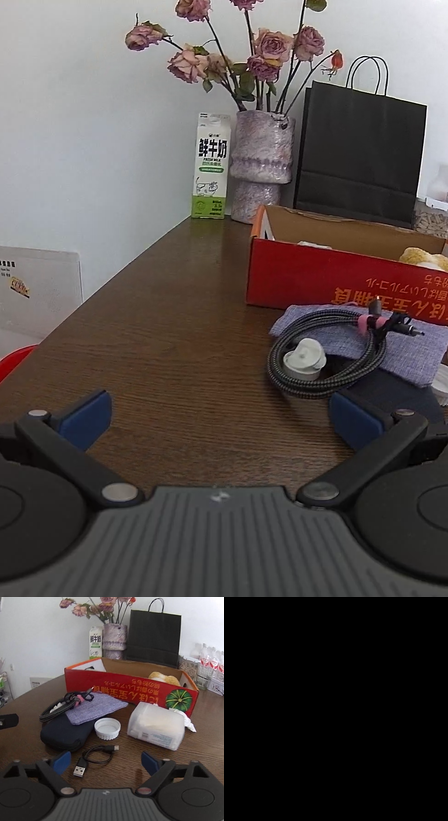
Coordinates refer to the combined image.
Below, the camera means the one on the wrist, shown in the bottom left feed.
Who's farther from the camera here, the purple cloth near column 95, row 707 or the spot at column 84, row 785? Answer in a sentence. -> Comparing how far the purple cloth near column 95, row 707 and the spot at column 84, row 785 are from the camera, the farther is the purple cloth near column 95, row 707.
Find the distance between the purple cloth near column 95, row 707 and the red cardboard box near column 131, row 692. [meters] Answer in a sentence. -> A straight line from the purple cloth near column 95, row 707 to the red cardboard box near column 131, row 692 would be 0.109 meters long.
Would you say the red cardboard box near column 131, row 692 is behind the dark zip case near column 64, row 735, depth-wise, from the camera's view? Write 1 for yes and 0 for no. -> 1
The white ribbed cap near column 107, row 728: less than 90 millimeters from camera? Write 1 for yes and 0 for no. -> 0
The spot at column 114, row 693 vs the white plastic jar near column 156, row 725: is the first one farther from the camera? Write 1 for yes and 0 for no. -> 1
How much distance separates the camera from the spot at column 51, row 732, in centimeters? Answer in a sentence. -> In camera coordinates, the spot at column 51, row 732 has a depth of 17.5 centimeters.
